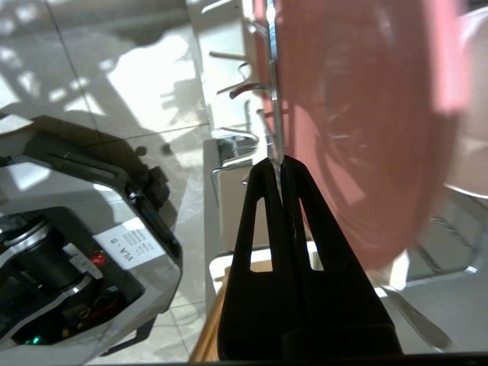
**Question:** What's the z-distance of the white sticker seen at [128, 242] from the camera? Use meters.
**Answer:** 0.633 m

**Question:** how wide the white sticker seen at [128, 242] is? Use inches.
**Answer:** 3.8 in

